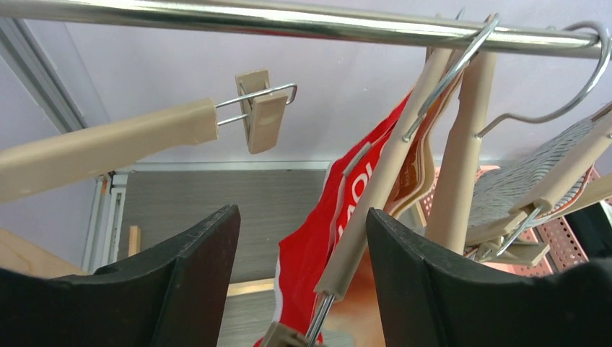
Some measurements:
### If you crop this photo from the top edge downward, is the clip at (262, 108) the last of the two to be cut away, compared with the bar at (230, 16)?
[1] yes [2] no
[1] yes

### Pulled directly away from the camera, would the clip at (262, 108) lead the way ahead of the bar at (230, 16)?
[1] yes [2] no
[1] yes

